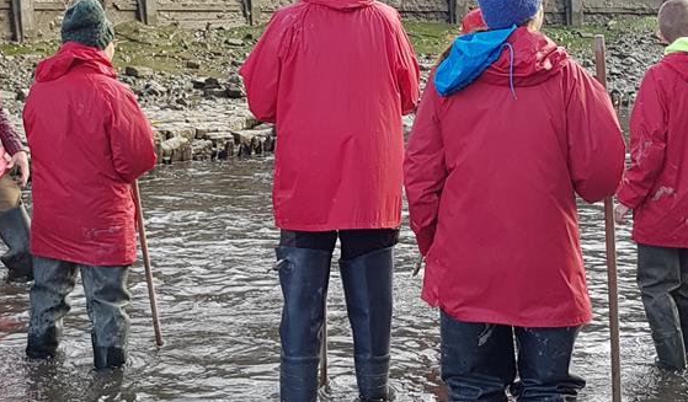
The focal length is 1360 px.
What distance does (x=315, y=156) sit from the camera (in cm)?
587

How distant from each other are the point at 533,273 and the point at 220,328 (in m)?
3.67

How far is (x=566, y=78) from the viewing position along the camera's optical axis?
456 centimetres

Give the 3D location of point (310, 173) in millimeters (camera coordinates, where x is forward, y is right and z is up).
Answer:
(5878, -143, 117)

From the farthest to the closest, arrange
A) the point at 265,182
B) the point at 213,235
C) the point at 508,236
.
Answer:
the point at 265,182
the point at 213,235
the point at 508,236

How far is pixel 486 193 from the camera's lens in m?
4.59

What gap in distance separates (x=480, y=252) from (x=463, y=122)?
1.47 feet

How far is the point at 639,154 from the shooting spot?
22.0 feet

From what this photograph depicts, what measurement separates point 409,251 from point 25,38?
13115 mm

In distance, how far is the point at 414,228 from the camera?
4.91m

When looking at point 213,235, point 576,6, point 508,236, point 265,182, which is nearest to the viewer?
point 508,236

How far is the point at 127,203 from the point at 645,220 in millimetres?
2584

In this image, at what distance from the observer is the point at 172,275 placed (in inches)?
374

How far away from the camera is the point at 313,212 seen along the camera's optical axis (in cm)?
588

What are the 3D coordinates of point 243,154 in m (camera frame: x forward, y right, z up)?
(16.33, -1.21, 0.56)

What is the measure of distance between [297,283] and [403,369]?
1.19 meters

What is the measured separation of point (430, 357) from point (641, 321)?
58.1 inches

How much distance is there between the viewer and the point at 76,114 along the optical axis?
667 cm

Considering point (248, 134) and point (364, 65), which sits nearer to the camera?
point (364, 65)

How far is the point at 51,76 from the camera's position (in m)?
6.80

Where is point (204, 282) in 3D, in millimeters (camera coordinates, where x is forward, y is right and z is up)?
(9275, -941, -549)

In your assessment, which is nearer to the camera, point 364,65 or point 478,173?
point 478,173

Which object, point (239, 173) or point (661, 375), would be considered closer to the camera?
point (661, 375)
